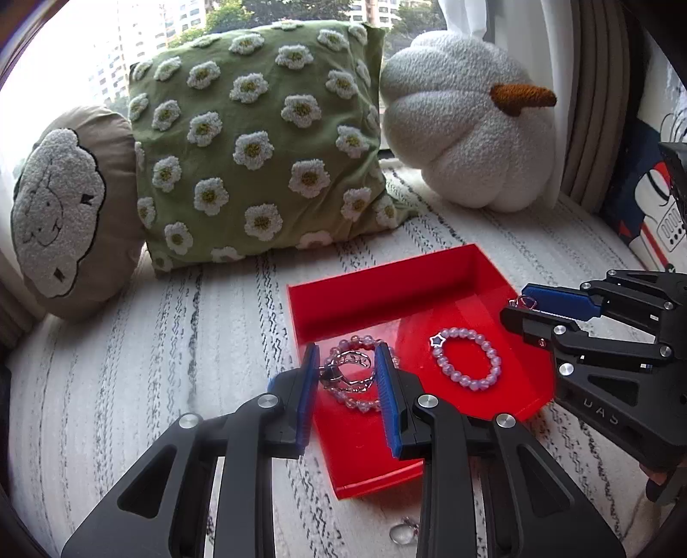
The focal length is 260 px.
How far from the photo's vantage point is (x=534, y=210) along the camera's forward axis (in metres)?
0.392

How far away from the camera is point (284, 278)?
31.2cm

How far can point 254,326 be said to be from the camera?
268 mm

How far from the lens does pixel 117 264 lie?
0.933ft

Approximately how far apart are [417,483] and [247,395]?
16.6 centimetres

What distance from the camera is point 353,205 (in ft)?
1.005

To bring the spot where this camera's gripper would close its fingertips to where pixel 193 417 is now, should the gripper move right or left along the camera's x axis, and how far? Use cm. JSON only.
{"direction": "left", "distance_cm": 4.5}

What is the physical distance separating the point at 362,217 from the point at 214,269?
21.2 cm

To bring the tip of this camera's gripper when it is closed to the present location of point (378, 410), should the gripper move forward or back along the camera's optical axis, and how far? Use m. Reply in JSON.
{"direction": "forward", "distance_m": 0.069}

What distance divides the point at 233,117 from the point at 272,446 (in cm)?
31.7

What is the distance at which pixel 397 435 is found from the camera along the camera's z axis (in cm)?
6.9

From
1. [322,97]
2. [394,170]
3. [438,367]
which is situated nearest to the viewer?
[438,367]

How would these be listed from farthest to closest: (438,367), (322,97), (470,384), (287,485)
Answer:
(322,97), (438,367), (470,384), (287,485)

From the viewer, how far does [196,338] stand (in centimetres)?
26.0

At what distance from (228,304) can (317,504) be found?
23.2 cm

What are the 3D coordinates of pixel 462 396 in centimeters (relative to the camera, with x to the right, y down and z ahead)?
(10.5, 9.8, 19.9)

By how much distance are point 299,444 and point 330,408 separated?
0.499ft

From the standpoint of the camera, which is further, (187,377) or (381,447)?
(187,377)

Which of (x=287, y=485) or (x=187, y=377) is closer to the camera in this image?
(x=287, y=485)

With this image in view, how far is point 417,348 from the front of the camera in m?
0.237

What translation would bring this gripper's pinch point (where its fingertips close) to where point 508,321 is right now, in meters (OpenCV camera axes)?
(0.103, -0.012, 0.009)

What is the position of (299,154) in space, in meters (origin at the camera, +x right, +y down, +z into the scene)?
(-0.049, -0.147, 0.269)

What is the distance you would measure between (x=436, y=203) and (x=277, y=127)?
277 mm

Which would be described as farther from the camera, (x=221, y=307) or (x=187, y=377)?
(x=221, y=307)

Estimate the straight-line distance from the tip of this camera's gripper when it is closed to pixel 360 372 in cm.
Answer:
10.4

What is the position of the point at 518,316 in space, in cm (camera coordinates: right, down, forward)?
(10.4, 1.8, 12.9)

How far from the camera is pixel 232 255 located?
31.2 cm
